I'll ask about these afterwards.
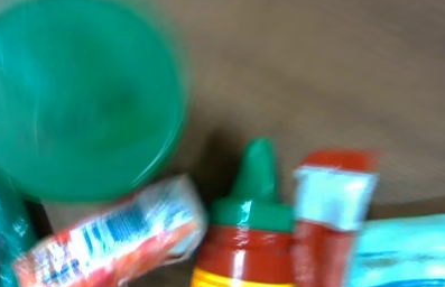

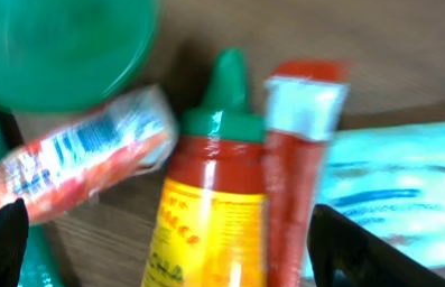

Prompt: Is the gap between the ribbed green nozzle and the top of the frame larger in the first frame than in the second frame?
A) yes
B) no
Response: A

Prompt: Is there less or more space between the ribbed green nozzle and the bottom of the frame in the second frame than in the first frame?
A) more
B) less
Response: A

